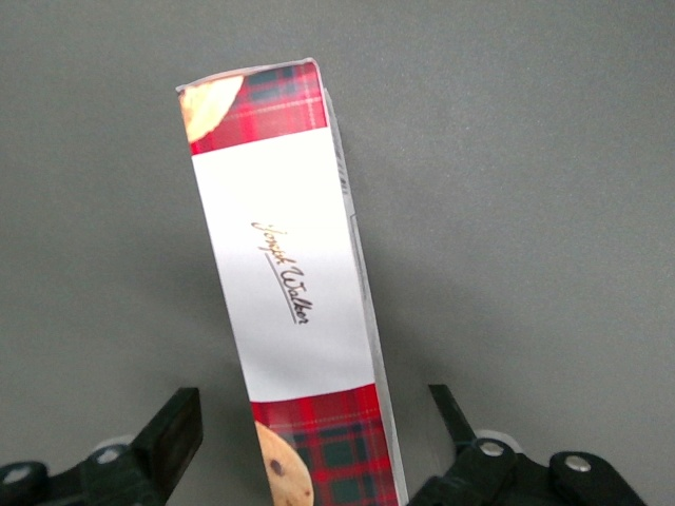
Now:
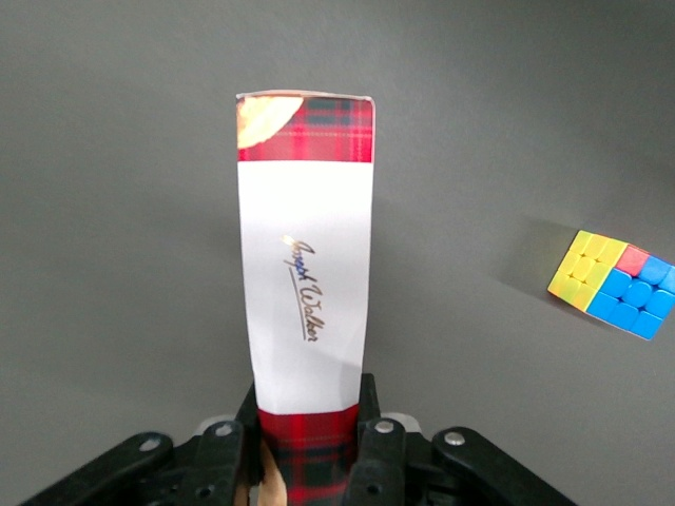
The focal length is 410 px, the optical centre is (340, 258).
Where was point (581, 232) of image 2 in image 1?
out of view
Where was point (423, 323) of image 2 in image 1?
[626, 402]
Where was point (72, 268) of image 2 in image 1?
[67, 271]
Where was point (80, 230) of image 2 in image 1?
[86, 212]
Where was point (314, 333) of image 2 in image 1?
moved
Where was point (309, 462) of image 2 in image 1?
moved
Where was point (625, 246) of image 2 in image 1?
out of view
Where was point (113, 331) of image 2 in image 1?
[118, 377]
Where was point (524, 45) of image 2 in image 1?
out of view
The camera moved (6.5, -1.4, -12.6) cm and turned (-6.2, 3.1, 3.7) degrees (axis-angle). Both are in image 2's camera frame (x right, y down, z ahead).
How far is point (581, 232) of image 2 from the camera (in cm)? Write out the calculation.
Same point in image 1: out of view, so can't triangulate
Depth by eye ≈ 32.1 cm
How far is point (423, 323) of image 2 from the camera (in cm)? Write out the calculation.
Same point in image 1: (626, 402)
Lens distortion: small
Corrected for the turn = (626, 402) rotated by (6.2, -3.1, -3.7) degrees = (593, 333)
Shift in x = 593 - 423 = 170 px
Pixels from centre = 593 - 340 = 253 px
Depth = (focal length × move right - pixels from centre × move ahead) / shift = (410 × 6.5 - 253 × (-12.6)) / 170 = (2665 - (-3187.8)) / 170 = 5852.8 / 170 = 34.4 cm
